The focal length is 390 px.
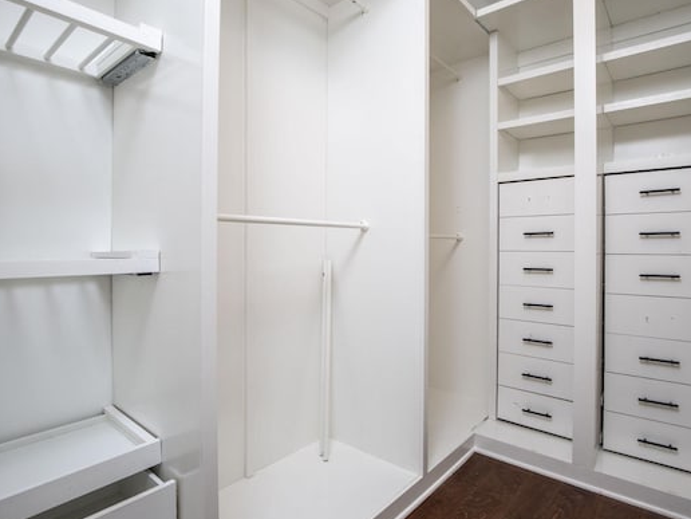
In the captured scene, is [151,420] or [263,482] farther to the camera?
[263,482]

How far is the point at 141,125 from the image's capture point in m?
1.18

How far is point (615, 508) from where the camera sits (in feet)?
5.09

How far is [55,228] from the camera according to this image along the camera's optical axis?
4.02 feet

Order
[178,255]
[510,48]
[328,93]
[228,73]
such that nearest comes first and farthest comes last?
[178,255]
[228,73]
[328,93]
[510,48]

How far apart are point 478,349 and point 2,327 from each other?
90.9 inches

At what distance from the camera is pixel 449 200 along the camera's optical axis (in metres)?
2.62

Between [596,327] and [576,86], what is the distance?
3.57 feet

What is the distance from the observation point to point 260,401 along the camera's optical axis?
1.71 meters

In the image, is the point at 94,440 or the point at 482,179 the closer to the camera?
the point at 94,440

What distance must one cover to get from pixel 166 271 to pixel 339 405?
1.16 metres

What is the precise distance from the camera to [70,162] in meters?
1.24

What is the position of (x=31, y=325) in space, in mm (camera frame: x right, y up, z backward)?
(-904, -189, -1175)

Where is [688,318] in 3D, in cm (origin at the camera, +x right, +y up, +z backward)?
(148, -25, -164)

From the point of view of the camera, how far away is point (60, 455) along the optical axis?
1.08m

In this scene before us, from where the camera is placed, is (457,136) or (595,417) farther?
(457,136)

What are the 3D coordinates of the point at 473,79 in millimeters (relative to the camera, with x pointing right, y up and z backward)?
(824, 1153, -2491)

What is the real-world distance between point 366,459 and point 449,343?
1.12 metres

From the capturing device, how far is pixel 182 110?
1028mm

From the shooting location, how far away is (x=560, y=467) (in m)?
1.77

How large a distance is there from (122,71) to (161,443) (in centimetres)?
109

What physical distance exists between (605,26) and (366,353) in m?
2.08

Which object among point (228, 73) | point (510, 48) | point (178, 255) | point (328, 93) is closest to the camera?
point (178, 255)
